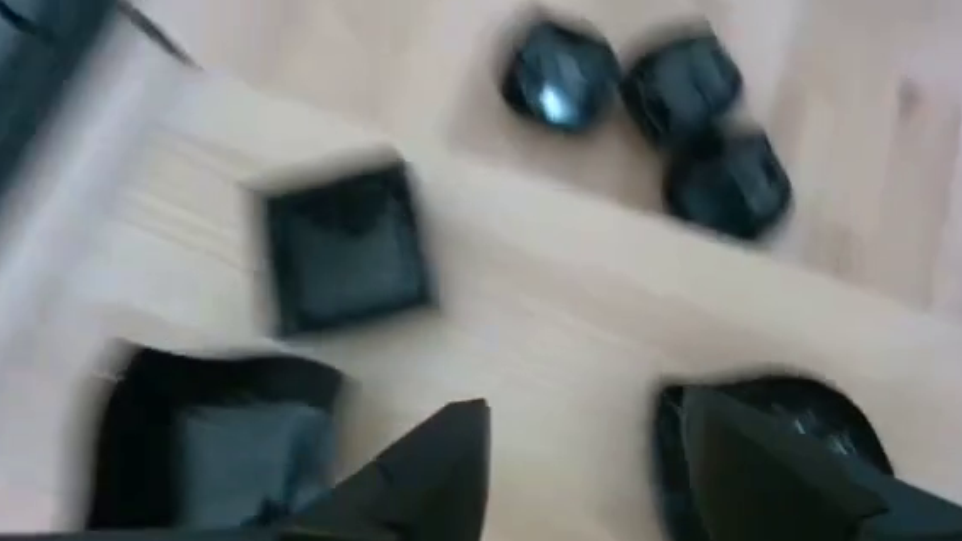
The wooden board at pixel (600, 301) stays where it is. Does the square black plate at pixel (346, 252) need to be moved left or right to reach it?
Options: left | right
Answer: right
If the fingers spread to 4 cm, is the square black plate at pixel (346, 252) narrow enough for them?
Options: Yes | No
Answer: No
